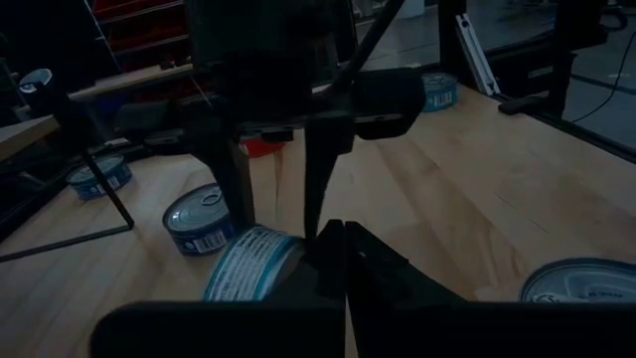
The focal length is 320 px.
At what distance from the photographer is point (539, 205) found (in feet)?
0.877

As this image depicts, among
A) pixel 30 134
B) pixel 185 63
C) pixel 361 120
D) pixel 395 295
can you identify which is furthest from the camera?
pixel 185 63

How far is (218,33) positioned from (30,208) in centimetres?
51.5

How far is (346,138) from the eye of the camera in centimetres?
19.8

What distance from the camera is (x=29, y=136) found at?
0.274 m

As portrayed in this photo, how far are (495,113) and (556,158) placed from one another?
13.3cm

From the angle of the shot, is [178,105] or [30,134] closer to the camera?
[178,105]

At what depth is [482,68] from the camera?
1.650ft

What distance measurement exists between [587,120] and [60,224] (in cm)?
233.5

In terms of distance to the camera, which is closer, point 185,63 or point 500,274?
point 500,274

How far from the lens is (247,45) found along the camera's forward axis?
15.3 centimetres

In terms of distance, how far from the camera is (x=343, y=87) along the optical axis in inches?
7.92

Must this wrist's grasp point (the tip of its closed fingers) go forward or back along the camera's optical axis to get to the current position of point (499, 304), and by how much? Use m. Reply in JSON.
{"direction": "back", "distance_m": 0.073}

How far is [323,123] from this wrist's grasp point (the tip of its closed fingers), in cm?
10.3

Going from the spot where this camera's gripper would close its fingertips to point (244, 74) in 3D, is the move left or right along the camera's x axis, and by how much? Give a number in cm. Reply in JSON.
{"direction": "left", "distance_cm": 5.1}

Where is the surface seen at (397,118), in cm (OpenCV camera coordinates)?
(5.0, -4.0, 20.6)

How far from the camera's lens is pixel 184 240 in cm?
30.1

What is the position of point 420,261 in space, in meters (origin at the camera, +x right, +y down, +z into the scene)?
(0.077, 0.061, 0.246)

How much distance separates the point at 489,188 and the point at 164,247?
1.083ft

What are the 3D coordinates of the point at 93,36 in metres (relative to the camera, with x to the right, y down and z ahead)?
(-2.252, -1.448, 3.172)

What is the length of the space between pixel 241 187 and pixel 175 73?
2440 mm

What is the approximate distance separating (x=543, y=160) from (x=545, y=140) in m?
0.043

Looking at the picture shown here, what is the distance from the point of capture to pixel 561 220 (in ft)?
0.815

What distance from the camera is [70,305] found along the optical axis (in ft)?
0.949

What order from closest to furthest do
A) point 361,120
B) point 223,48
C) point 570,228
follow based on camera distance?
point 223,48 < point 361,120 < point 570,228

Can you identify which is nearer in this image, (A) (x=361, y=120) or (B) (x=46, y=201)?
(A) (x=361, y=120)

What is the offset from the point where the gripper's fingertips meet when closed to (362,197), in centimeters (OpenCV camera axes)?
(3.3, -0.3, 22.4)
